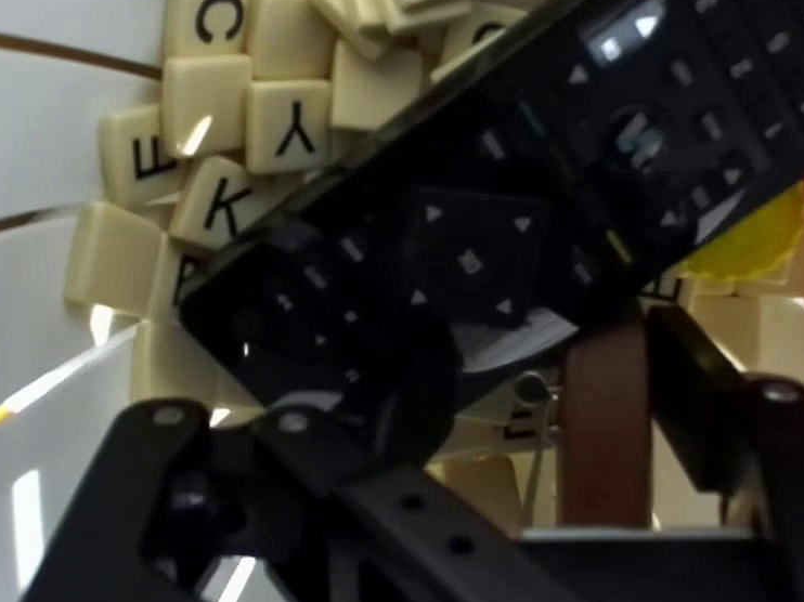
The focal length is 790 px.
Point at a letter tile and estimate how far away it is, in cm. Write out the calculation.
Position in the image: (290, 20)
Edges: (251, 32), (334, 32)
Size in pixels = 334 - 251 = 83 px
True size ~ 1.7 cm
Distance = focal length * true size / size in pixels = 790 * 1.7 / 83 = 16.2 cm
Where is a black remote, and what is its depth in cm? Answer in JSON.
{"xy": [598, 123], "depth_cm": 14.0}
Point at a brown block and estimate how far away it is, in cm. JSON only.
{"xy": [608, 437], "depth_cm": 14.8}
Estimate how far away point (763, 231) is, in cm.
17.2
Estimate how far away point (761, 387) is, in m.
0.13
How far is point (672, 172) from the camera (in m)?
0.14
